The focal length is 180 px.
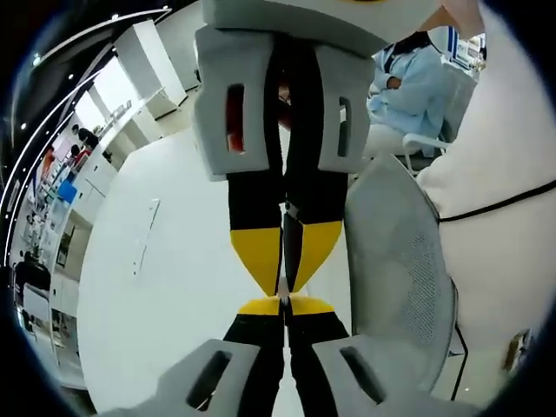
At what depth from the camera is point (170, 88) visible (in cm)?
266.8

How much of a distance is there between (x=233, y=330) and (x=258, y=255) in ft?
0.120

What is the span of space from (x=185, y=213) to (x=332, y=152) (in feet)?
1.678

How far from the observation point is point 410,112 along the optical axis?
570 mm

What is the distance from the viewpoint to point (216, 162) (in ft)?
0.213

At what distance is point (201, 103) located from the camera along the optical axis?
0.186 feet

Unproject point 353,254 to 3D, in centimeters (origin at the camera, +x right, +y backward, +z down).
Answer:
(14.6, -36.1, 9.4)

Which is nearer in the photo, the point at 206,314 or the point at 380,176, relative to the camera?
the point at 380,176

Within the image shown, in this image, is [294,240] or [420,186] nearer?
[294,240]

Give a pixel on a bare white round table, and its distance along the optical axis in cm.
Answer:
(165, 295), 35.8 cm

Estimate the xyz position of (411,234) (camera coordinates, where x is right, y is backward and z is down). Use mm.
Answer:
(200, -237, 40)

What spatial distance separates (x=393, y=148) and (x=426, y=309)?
0.731 m

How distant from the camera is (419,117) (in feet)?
1.838

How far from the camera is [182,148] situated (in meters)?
0.676

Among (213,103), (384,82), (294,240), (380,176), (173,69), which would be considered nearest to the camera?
(213,103)

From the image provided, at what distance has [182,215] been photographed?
479mm

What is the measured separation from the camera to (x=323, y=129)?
69 mm

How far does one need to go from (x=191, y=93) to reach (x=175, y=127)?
187.9 centimetres
